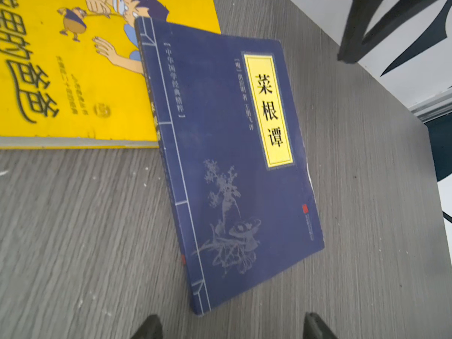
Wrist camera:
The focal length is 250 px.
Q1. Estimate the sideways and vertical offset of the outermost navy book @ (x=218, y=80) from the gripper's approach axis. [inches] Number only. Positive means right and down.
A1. [-0.5, -2.5]

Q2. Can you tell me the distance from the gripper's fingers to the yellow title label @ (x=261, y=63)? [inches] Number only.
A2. 7.7

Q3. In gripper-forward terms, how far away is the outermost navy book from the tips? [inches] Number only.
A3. 5.7

